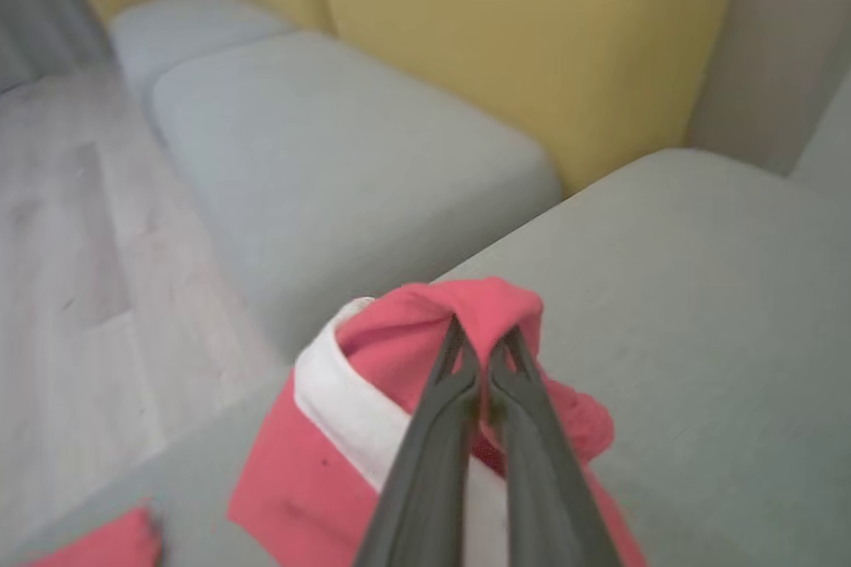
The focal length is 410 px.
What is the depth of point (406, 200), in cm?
64.9
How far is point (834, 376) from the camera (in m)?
0.381
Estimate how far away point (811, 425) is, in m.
0.349
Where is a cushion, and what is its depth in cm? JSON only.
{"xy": [360, 181], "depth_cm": 67.1}
